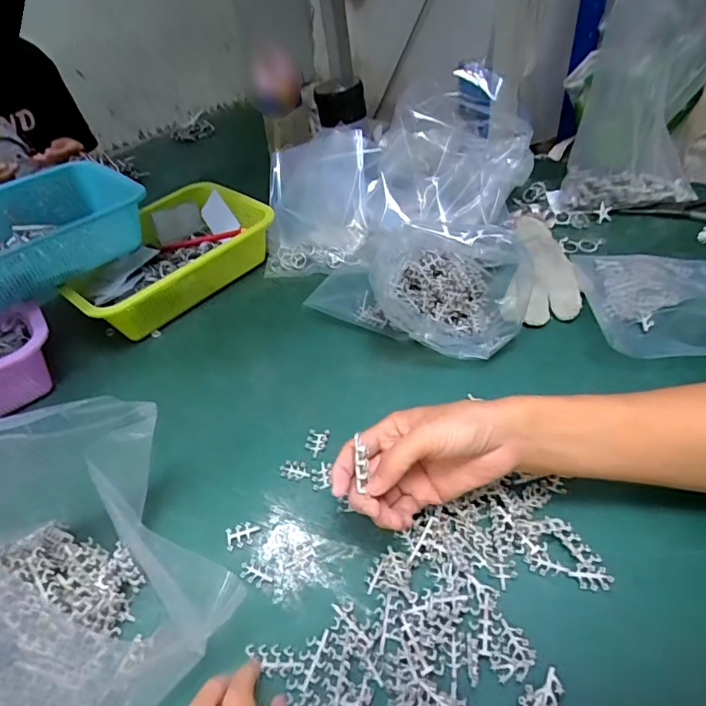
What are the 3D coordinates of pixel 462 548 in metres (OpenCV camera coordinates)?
(0.083, 0.148, 0.366)

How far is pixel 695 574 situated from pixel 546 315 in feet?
0.918

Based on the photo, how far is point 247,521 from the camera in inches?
16.01

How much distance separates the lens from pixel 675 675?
0.297m

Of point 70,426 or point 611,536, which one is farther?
point 611,536

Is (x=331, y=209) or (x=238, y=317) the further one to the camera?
(x=331, y=209)

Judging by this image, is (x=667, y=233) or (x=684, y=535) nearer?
(x=684, y=535)

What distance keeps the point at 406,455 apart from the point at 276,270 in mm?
430

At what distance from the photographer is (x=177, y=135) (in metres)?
1.106

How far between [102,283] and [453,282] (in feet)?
1.485

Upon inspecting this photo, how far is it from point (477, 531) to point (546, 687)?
0.338 ft

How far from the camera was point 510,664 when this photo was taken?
12.13 inches

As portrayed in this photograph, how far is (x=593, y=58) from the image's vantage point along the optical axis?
1613 mm

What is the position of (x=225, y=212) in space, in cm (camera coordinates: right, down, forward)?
(-18.8, -20.6, 71.6)

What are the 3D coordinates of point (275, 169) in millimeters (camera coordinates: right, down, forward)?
(-110, -259, 687)

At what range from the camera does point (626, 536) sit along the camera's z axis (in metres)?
0.356

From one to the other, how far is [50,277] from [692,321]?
0.693 meters

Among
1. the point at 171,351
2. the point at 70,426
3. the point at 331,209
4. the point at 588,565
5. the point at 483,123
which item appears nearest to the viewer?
the point at 70,426

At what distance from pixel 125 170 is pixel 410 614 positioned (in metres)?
0.960

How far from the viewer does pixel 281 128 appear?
2.627 ft

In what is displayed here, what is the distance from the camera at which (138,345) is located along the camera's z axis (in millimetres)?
601

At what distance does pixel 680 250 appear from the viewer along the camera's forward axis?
0.582 meters

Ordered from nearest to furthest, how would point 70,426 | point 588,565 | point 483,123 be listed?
point 70,426
point 588,565
point 483,123
